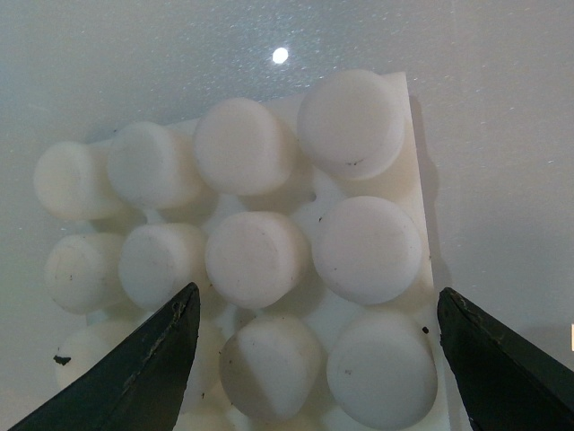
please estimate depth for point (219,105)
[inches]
Approx. 3.8in.
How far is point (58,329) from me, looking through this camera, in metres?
Approx. 0.156m.
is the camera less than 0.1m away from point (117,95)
Nope.
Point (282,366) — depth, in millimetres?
Approx. 94mm.
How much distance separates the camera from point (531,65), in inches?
Approx. 4.0in.
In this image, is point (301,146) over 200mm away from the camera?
Nope.
